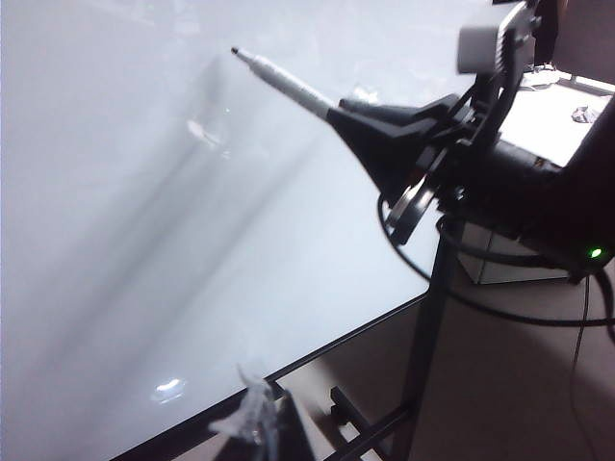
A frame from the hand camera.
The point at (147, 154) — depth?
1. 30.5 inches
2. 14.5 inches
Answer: 2.
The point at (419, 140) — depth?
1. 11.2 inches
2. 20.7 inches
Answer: 1.
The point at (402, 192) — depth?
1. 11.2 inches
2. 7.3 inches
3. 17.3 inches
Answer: 1.
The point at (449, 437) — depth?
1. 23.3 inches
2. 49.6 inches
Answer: 2.
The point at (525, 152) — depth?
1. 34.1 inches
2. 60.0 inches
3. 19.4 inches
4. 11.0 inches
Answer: 4.
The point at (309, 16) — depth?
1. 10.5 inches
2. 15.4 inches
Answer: 2.
